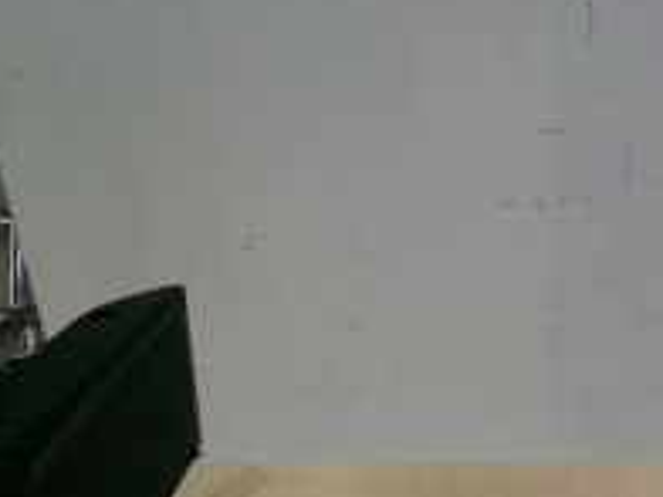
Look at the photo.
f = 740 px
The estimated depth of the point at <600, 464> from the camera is 12.7 inches.
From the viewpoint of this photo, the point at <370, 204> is 11.3 inches away.
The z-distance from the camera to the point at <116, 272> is 12.7 inches.
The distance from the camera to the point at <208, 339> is 12.7 inches.
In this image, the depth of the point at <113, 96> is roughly 11.7 inches.
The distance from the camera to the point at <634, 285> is 10.7 inches.
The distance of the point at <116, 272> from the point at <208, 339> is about 1.8 inches.
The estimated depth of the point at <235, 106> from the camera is 11.3 inches.
